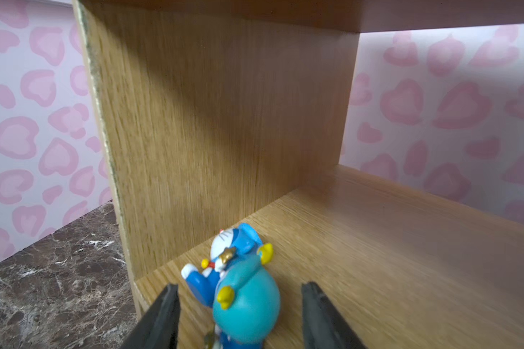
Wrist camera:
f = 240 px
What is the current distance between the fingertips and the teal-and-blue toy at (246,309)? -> 0.7 cm
